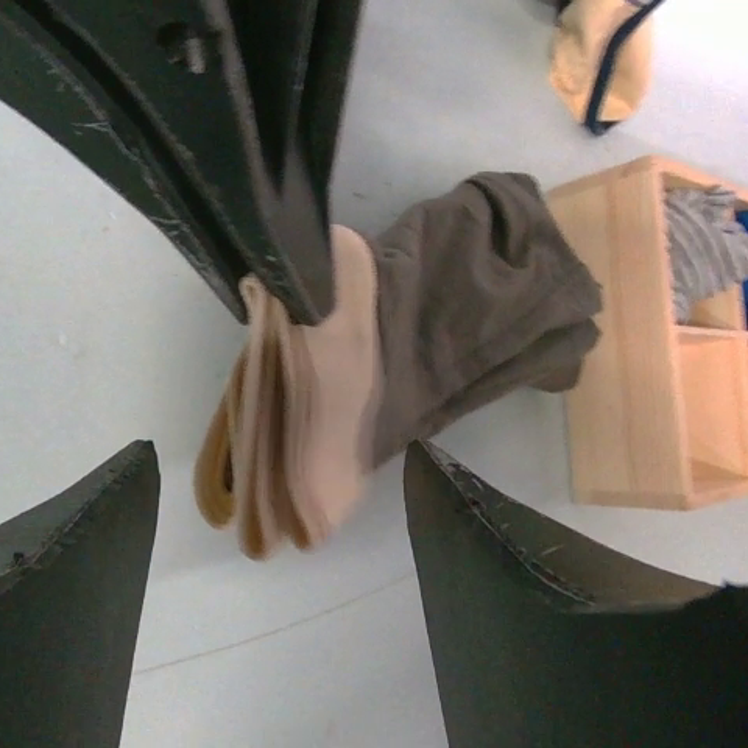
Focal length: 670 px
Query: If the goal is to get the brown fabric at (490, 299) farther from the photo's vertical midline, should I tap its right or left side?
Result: left
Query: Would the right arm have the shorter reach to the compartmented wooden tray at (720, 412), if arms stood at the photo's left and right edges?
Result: yes
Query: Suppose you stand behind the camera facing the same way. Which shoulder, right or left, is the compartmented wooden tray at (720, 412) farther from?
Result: left
